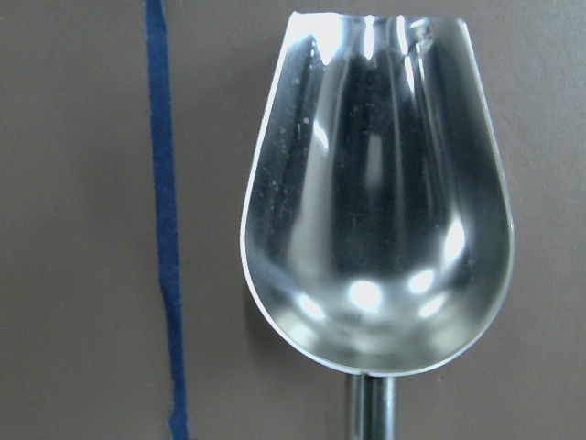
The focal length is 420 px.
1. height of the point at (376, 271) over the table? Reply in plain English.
Measured up from the table, the point at (376, 271) is at 1.6 cm.
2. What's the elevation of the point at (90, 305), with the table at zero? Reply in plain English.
The point at (90, 305) is 0.0 cm above the table.
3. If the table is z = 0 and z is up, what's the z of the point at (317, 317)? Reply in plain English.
Measured up from the table, the point at (317, 317) is at 1.9 cm.
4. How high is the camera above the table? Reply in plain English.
The lens's height over the table is 19.5 cm.
